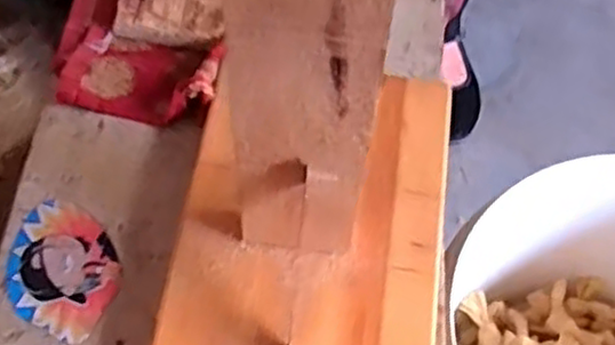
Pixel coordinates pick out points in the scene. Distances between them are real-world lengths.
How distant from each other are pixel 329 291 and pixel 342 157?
93 mm

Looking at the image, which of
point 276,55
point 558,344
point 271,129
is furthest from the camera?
point 558,344

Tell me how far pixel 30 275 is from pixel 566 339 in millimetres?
445

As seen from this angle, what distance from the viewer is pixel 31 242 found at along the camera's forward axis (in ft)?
1.41

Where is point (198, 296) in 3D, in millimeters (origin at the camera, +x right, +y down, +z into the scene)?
(-56, 63, 388)

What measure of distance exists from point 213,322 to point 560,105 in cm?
76.9

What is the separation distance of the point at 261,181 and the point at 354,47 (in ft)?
0.32

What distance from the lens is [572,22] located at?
1.10m

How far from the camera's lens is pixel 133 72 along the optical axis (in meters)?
0.48

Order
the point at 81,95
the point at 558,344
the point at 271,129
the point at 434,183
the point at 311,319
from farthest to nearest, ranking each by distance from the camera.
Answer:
the point at 558,344, the point at 81,95, the point at 434,183, the point at 311,319, the point at 271,129

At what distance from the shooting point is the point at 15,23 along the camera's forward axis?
2.286 ft

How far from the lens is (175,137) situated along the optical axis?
1.555 ft

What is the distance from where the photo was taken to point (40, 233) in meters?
0.43

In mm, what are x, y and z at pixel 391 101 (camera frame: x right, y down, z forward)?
(49, -41, 456)

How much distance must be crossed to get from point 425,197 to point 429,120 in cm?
5.4

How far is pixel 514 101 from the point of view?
40.98 inches

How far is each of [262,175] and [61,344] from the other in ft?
0.49

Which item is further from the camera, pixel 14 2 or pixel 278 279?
pixel 14 2

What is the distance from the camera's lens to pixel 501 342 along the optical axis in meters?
0.67

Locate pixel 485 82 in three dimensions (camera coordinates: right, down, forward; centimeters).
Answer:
(23.7, -11.8, 105.4)

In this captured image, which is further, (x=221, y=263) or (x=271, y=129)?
(x=221, y=263)

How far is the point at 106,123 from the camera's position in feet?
1.56

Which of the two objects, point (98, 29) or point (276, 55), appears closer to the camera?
point (276, 55)
